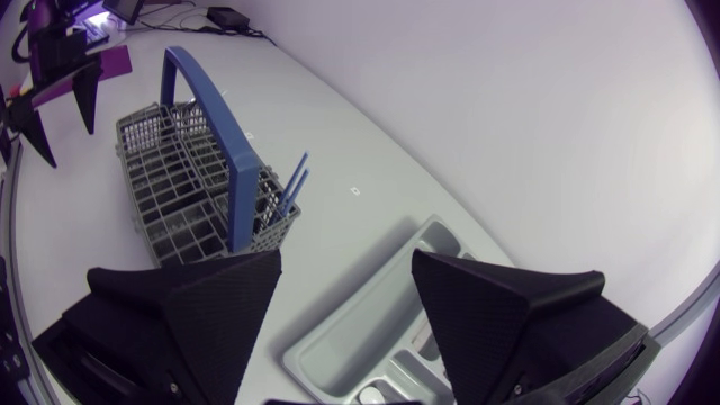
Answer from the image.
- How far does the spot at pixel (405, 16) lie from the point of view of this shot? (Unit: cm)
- 54.5 cm.
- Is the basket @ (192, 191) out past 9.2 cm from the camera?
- Yep.
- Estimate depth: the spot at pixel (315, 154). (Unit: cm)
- 51.0 cm.
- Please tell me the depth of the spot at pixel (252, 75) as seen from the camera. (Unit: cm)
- 62.2 cm.
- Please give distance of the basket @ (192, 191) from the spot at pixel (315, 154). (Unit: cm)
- 32.4 cm.
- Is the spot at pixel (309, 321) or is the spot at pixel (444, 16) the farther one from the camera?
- The spot at pixel (444, 16).
